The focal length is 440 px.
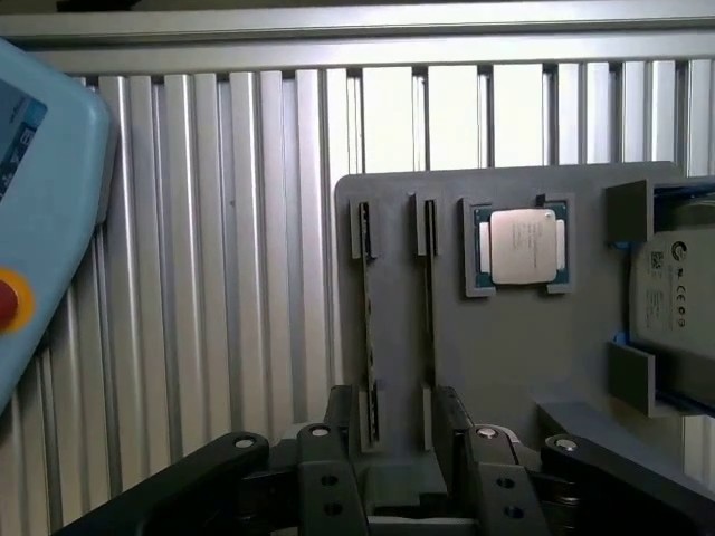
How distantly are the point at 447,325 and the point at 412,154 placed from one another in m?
0.107

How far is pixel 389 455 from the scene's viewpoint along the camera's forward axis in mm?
270

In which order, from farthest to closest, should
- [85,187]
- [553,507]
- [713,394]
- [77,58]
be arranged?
[77,58] → [85,187] → [713,394] → [553,507]

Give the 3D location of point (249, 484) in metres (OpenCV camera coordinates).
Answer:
(-0.022, 0.044, 0.091)

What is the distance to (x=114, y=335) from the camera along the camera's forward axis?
27.6 cm

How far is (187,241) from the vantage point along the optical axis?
0.274 meters

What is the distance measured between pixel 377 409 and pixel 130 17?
0.920 feet

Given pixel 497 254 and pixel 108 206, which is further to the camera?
pixel 108 206

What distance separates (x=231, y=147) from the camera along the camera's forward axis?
0.901 ft

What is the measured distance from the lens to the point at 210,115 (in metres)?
0.271

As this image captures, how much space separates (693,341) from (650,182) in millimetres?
81

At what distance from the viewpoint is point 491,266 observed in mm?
252

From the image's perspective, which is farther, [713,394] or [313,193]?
[313,193]

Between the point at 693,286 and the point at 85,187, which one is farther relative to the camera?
the point at 85,187

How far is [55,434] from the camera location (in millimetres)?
281

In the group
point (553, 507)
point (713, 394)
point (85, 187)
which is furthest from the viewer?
point (85, 187)

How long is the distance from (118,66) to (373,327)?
226mm

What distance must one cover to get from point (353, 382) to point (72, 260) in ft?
0.577

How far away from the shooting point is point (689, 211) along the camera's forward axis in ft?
0.692

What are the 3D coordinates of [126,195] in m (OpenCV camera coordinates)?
(-0.143, -0.048, 0.273)

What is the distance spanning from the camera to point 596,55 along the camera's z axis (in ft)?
0.877

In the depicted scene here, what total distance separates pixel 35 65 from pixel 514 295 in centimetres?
29.7

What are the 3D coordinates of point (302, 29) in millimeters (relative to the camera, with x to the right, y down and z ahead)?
(-33, -148, 265)
